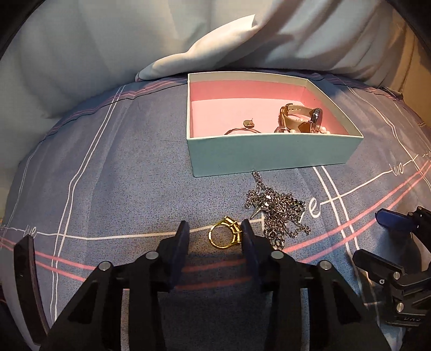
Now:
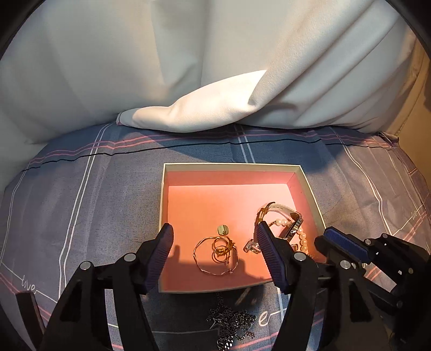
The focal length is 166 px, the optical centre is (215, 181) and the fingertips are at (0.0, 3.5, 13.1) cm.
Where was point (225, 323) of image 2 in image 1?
[269, 209]
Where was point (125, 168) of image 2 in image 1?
[148, 102]
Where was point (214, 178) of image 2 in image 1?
[234, 89]
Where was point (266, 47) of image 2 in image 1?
out of view
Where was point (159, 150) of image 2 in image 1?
[179, 86]
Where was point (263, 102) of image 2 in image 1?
[263, 21]
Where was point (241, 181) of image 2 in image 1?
[258, 94]
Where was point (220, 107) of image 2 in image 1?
[231, 34]
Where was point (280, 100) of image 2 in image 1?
[278, 33]
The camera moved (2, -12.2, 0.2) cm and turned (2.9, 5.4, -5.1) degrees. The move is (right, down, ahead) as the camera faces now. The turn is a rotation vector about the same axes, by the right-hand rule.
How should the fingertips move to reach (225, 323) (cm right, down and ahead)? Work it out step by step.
Same point in image 1: (269, 209)
Lens distortion: too large to triangulate
Depth ≈ 13.4 cm
Right of the camera ≈ 1.1 cm
Down from the camera ≈ 15.7 cm
Offset = (right, down, depth) - fingertips = (1.1, 15.7, 13.4) - (0.0, 3.5, 13.1) = (1.1, 12.2, 0.3) cm
Between the fingers? no
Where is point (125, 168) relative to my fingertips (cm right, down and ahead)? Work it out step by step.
Same point in image 1: (148, 102)
Lens distortion: too large to triangulate
Depth ≈ 25.3 cm
Right of the camera ≈ -15.3 cm
Down from the camera ≈ -2.2 cm
Offset = (right, down, depth) - fingertips = (-15.3, -2.2, 25.3) - (0.0, 3.5, 13.1) = (-15.3, -5.7, 12.2) cm
Between the fingers? no
